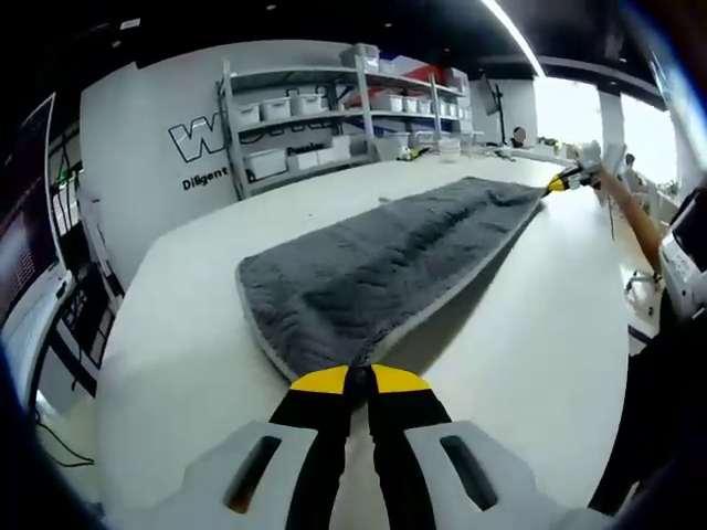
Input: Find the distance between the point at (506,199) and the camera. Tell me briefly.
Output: 43.1 cm, roughly.
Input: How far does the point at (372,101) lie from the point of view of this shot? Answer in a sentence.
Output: It's 270.2 cm away.
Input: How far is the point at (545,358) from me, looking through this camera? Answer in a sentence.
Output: It's about 13.2 cm away.
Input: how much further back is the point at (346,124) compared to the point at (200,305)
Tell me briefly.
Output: Something like 255.3 cm.
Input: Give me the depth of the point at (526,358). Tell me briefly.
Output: 13.9 cm.
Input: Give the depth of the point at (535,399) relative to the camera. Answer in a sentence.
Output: The point at (535,399) sits about 10.8 cm away.
